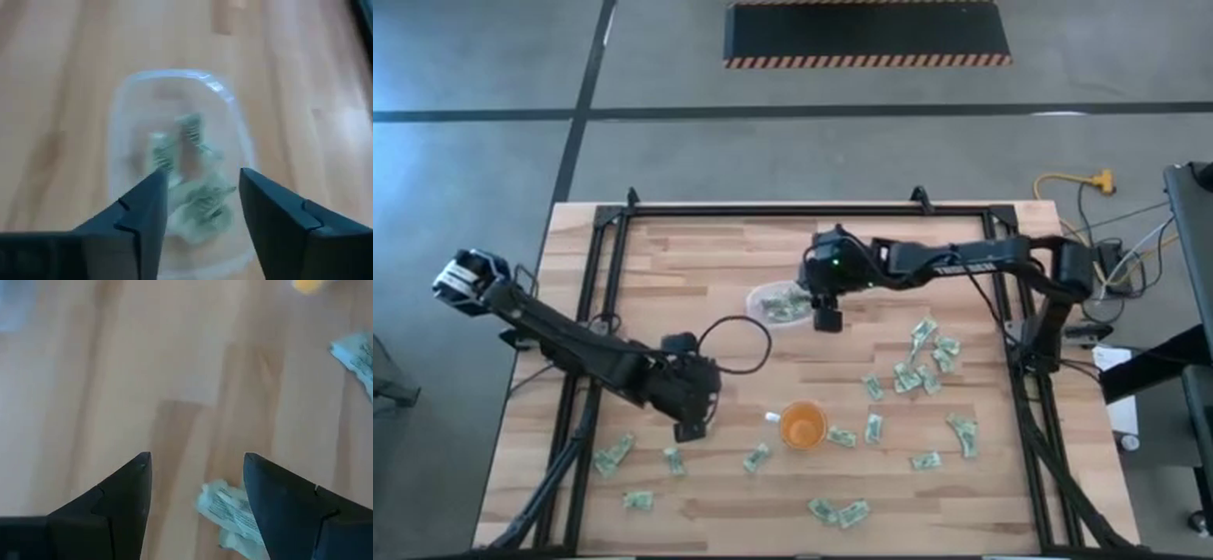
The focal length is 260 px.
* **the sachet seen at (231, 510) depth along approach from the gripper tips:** 0.050m
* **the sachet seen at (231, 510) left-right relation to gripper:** right
